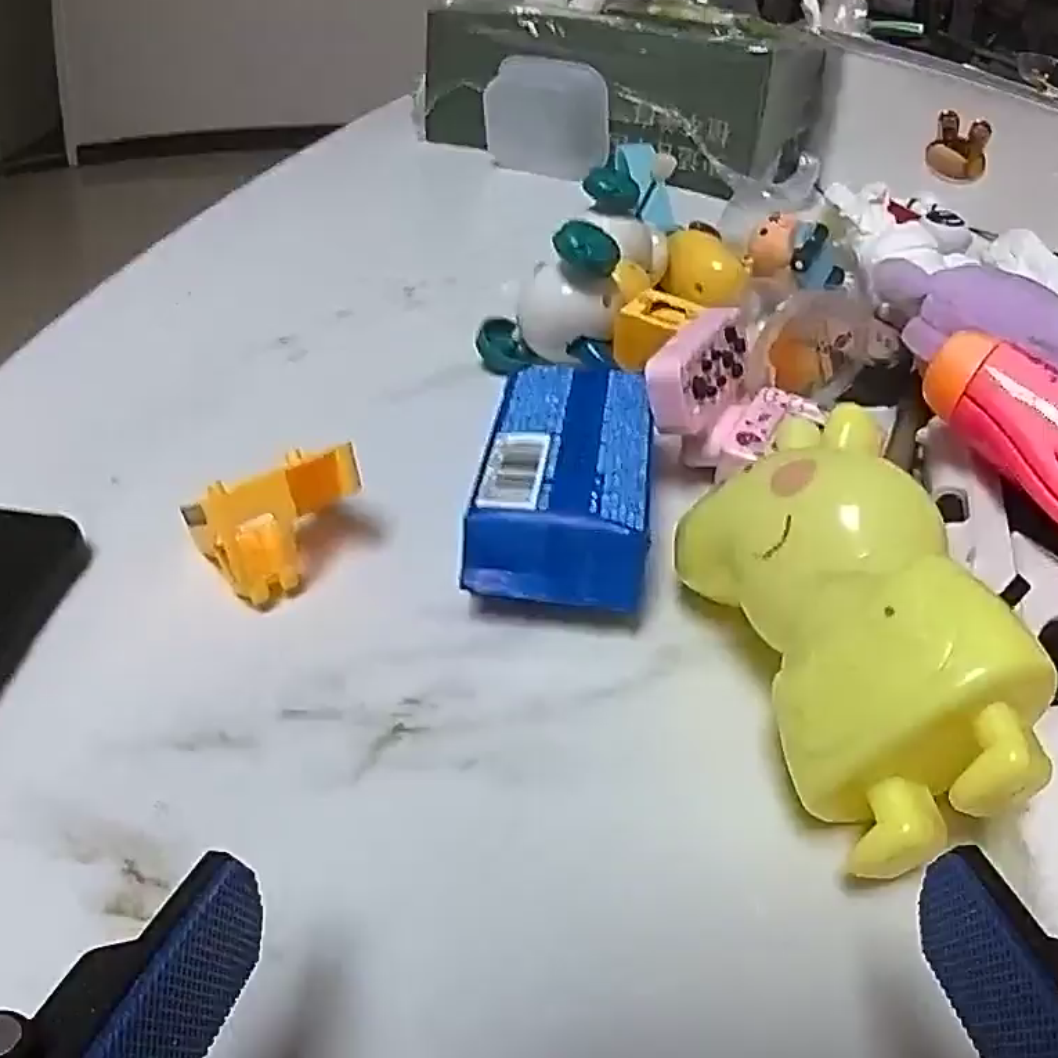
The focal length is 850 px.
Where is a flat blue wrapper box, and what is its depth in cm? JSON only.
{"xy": [560, 488], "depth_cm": 19.1}
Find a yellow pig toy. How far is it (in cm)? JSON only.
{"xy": [854, 620], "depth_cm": 14.4}
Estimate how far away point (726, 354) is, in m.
0.230
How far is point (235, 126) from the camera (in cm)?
277.7
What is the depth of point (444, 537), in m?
0.215
